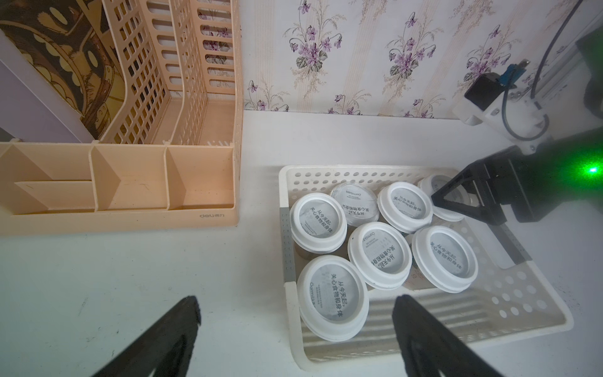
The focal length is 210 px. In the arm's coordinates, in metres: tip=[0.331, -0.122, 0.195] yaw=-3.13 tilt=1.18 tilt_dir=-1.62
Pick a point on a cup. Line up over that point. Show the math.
Cup: pixel (331, 297)
Where the gripper would land: (274, 349)
Offset right in the picture ~ 0.049 m
Offset up in the picture ~ 0.033 m
Picture right, in the arm's axes = (cos(yaw), sin(yaw)) = (cos(-3.13), sin(-3.13)) = (-1.000, -0.012)
Picture up, in the arm's axes = (-sin(yaw), cos(yaw)) = (0.012, -1.000)
Move = offset right * picture right + offset up * picture up = 0.049 * (-1.000, -0.012) + 0.033 * (0.012, -1.000) = (-0.049, -0.034) m
New position = tip + move = (0.331, -0.122) + (-0.049, -0.034) = (0.282, -0.156) m
Distance to move = sqrt((-0.049)**2 + (-0.034)**2) = 0.060 m
Lined up before the move (within 0.02 m)? 0.060 >= 0.02, so no
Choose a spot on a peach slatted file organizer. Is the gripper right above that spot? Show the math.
Peach slatted file organizer: pixel (130, 182)
Where the gripper would land: (274, 349)
Offset right in the picture ~ -0.215 m
Offset up in the picture ~ 0.174 m
Picture right, in the arm's axes = (cos(yaw), sin(yaw)) = (cos(-3.13), sin(-3.13)) = (-1.000, -0.012)
Picture up, in the arm's axes = (-sin(yaw), cos(yaw)) = (0.012, -1.000)
Move = offset right * picture right + offset up * picture up = -0.215 * (-1.000, -0.012) + 0.174 * (0.012, -1.000) = (0.217, -0.171) m
New position = tip + move = (0.331, -0.122) + (0.217, -0.171) = (0.548, -0.293) m
Distance to move = sqrt(0.217**2 + (-0.171)**2) = 0.276 m
Lined up (within 0.02 m)? 0.276 >= 0.02, so no
